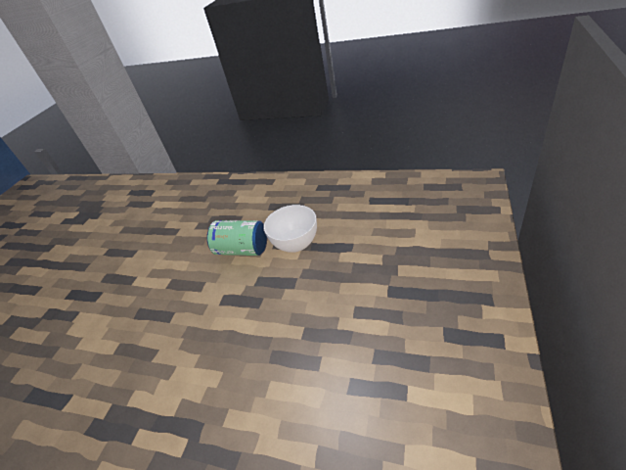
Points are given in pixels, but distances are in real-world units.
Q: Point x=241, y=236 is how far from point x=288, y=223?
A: 12 cm
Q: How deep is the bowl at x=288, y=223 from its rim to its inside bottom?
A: 5 cm
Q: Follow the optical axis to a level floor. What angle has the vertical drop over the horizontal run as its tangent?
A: 42 degrees
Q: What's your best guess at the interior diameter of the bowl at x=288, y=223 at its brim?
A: 11 cm
